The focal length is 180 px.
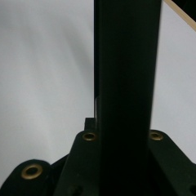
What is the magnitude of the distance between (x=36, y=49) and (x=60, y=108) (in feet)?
0.339

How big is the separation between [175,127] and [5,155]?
0.196 metres

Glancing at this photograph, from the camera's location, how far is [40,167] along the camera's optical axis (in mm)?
59

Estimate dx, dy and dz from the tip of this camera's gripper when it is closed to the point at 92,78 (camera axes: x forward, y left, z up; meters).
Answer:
(0.130, 0.017, 0.034)

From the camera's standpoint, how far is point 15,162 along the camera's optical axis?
15.4 centimetres

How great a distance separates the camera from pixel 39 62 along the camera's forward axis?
0.234m

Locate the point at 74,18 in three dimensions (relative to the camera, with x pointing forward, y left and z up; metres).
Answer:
(0.324, 0.042, 0.146)

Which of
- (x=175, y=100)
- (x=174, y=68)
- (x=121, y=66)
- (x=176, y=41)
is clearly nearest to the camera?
(x=121, y=66)

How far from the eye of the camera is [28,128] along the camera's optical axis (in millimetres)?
176

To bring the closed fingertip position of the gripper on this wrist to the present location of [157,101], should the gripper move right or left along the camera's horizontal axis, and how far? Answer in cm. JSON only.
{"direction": "right", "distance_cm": 7.5}

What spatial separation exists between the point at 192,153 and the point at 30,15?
1.028 ft

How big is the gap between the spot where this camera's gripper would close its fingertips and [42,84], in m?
0.128

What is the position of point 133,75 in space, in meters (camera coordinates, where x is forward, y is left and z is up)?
(0.042, -0.008, 0.005)

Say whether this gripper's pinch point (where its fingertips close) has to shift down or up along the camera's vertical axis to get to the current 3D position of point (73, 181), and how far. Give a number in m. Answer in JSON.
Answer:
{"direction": "down", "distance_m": 0.018}

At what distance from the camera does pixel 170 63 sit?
315mm

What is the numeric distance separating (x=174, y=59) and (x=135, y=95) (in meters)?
0.323

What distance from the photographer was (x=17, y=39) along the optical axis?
24.9 cm

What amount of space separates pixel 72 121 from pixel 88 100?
0.037 metres

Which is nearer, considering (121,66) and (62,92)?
(121,66)

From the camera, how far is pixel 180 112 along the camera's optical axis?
24.7 cm

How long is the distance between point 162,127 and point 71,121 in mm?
114

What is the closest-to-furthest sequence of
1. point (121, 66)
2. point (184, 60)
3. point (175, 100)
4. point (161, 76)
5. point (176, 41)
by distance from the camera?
1. point (121, 66)
2. point (175, 100)
3. point (161, 76)
4. point (184, 60)
5. point (176, 41)

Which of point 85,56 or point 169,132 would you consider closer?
point 169,132

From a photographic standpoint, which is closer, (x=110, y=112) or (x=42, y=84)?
(x=110, y=112)

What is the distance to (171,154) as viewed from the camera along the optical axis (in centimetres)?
6.1

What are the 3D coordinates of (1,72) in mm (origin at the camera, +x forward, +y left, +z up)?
(208, 114, 30)

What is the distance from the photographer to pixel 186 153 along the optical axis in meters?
0.207
